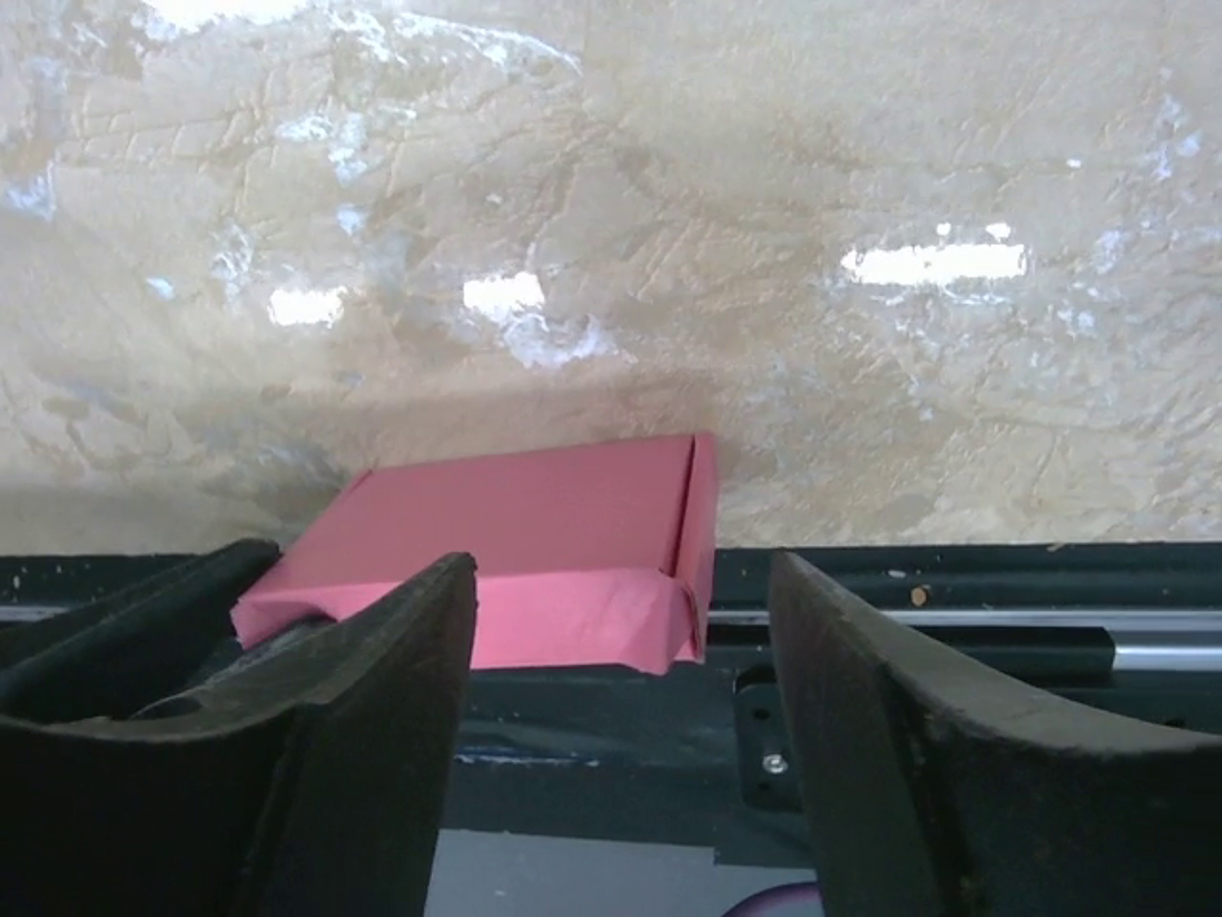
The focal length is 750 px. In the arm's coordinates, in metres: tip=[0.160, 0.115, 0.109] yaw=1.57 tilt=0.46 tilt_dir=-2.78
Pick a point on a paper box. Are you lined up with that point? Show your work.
Paper box: at (587, 539)
Spot straight below the gripper: (677, 389)
Error right in the picture ≈ -0.015 m
Error up in the picture ≈ -0.019 m
Picture right, in the arm's axes = (cos(yaw), sin(yaw)) = (cos(1.57), sin(1.57)) = (0.001, 1.000)
Picture up, in the arm's axes = (-sin(yaw), cos(yaw)) = (-1.000, 0.001)
Move = error right * picture right + error up * picture up = -0.015 * (0.001, 1.000) + (-0.019) * (-1.000, 0.001) = (0.019, -0.015) m
New position = tip + move = (0.160, 0.115) + (0.019, -0.015) = (0.179, 0.100) m
Length of the move = sqrt(0.019^2 + (-0.015)^2) = 0.024 m
Lined up (within 0.02 m)? 0.024 >= 0.02, so no
